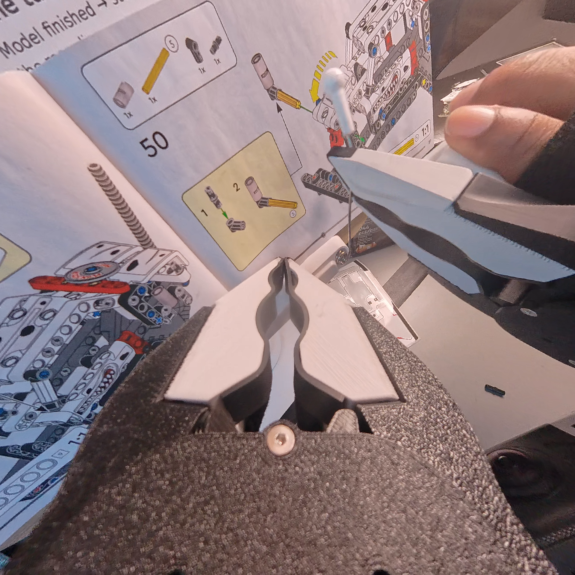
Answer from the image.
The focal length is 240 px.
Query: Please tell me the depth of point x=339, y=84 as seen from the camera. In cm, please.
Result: 11.8 cm.
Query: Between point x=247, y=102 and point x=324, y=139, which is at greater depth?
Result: Point x=324, y=139.
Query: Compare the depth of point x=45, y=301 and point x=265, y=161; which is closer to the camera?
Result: Point x=45, y=301.
